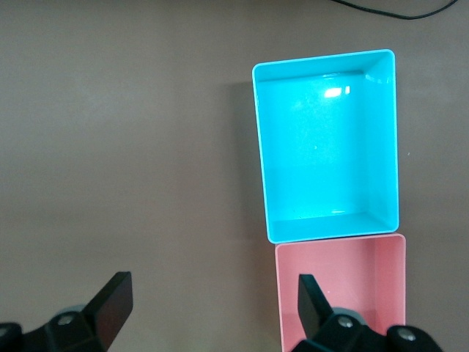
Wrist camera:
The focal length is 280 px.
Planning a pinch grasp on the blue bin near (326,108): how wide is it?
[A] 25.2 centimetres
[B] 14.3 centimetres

A

